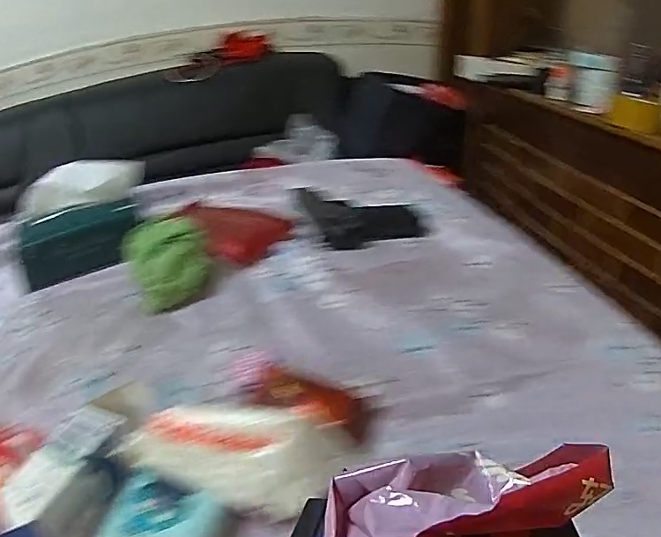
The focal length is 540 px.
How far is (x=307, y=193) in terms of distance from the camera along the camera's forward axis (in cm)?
62.3

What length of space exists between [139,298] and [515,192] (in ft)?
3.096

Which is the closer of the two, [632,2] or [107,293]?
[107,293]

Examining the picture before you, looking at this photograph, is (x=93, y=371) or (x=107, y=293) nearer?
(x=93, y=371)

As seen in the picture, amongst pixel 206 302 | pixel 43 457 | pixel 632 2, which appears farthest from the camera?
pixel 632 2

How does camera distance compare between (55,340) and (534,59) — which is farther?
(534,59)

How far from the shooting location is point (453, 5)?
1479 mm

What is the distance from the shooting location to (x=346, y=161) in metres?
0.792

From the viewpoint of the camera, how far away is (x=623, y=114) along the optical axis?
78.0cm

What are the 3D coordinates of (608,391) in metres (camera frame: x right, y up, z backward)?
(0.180, -0.077, -0.313)

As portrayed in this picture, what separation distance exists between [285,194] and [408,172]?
190 mm

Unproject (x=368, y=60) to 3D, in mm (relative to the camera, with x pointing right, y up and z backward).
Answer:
(103, 715, -1764)

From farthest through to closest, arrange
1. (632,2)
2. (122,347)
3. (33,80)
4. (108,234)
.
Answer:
(33,80)
(632,2)
(108,234)
(122,347)

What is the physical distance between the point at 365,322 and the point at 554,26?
129.1 cm

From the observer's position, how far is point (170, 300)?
43.5 centimetres

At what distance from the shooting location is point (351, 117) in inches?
56.93

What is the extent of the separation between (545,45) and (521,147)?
1.420 feet

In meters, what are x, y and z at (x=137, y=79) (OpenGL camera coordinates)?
(-0.591, 0.577, -1.494)

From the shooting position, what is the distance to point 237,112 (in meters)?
1.510

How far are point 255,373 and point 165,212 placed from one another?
35.2 cm

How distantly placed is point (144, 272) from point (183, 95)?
3.878 feet

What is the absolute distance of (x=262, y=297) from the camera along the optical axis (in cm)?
44.8

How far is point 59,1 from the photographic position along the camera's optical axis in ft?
4.697
